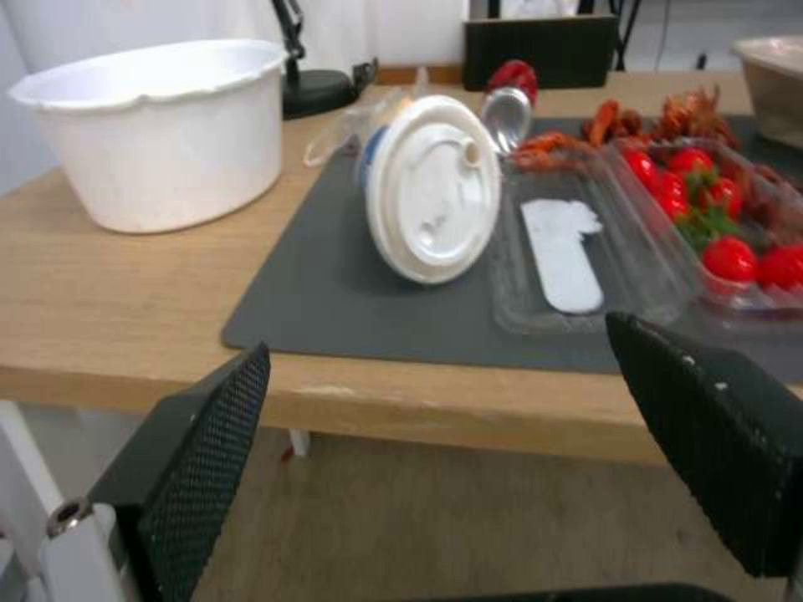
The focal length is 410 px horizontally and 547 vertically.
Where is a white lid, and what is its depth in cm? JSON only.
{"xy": [433, 178], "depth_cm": 24.9}
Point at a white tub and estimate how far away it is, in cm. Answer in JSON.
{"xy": [163, 135], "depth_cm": 32.1}
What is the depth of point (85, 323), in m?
0.283
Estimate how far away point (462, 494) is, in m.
1.061
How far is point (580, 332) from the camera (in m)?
0.230
